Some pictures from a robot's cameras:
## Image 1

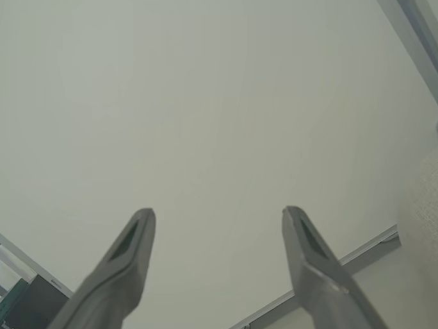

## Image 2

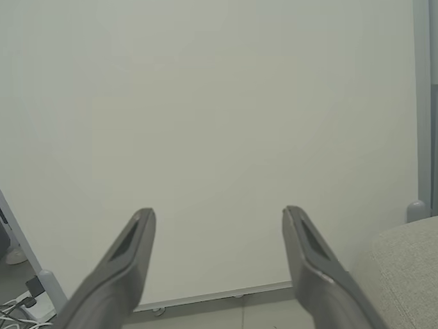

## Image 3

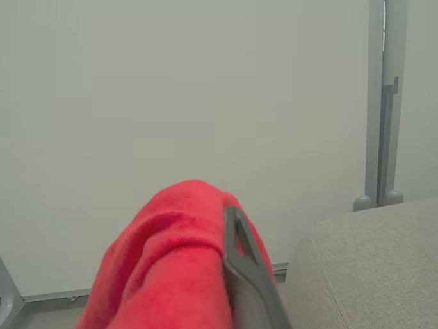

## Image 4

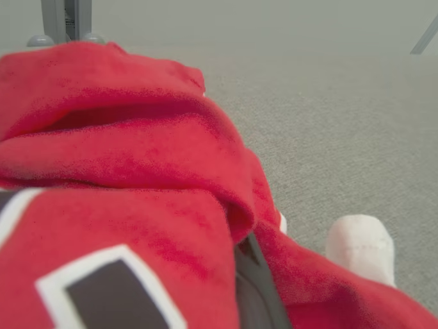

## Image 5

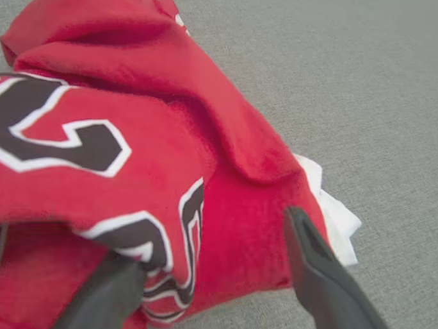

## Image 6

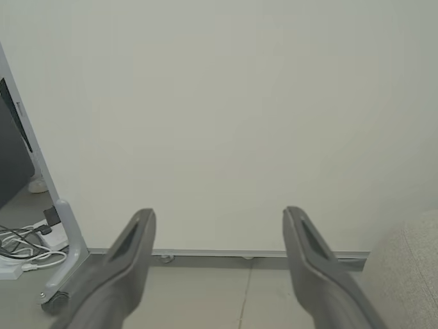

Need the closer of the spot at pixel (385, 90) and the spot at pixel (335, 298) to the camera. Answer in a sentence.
The spot at pixel (335, 298) is closer to the camera.
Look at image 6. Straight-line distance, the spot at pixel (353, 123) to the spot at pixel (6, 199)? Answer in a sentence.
It's about 155 centimeters.
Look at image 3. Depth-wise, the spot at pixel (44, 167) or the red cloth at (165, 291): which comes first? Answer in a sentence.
That would be the red cloth at (165, 291).
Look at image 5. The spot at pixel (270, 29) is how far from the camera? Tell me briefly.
Somewhere near 26 centimeters.
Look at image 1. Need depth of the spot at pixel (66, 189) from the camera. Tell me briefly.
71 centimeters or so.
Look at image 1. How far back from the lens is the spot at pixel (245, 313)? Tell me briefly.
Looks like 84 centimeters.
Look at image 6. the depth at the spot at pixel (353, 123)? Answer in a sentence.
It's roughly 63 centimeters from the lens.
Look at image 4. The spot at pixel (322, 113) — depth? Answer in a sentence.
It's about 23 centimeters away.
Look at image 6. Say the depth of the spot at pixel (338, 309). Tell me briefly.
About 7 centimeters from the camera.
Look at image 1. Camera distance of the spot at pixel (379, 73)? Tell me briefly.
Roughly 63 centimeters from the viewpoint.
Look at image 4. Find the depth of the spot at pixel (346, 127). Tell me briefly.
22 centimeters from the camera.
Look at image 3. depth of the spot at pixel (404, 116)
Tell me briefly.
69 centimeters.
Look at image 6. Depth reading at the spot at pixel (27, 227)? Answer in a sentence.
I'd say 124 centimeters.
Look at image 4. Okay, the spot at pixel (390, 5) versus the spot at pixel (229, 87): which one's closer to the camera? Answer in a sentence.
I'd say the spot at pixel (229, 87).
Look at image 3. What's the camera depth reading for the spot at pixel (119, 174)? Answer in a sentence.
That's 72 centimeters.
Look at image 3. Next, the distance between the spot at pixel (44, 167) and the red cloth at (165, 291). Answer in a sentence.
It comes to 73 centimeters.
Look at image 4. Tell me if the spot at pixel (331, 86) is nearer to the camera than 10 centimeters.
Nope.
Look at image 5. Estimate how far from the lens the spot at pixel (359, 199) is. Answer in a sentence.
It's roughly 19 centimeters from the lens.
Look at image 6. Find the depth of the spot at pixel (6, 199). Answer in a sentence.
That's 148 centimeters.
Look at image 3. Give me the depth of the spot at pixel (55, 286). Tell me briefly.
Roughly 83 centimeters from the viewpoint.
